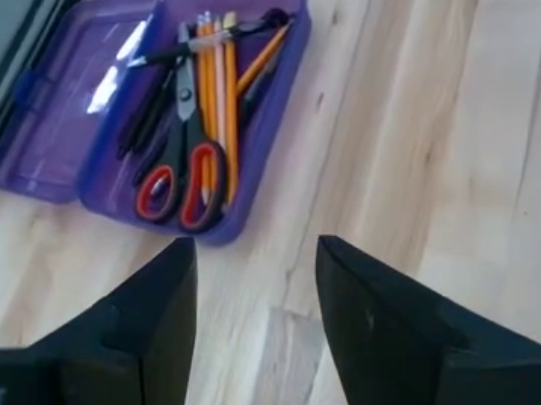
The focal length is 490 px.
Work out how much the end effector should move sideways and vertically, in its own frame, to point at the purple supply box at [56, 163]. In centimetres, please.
Left by 15.9cm, down by 9.0cm
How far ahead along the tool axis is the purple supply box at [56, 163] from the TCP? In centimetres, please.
Roughly 33.1cm
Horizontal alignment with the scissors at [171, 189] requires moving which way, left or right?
Left
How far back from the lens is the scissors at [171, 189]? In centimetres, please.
Roughly 36.3cm
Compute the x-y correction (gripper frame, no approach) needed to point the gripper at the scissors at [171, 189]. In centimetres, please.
Left by 4.4cm, down by 7.9cm
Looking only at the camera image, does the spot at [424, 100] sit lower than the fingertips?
No
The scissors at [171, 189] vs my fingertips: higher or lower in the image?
Higher
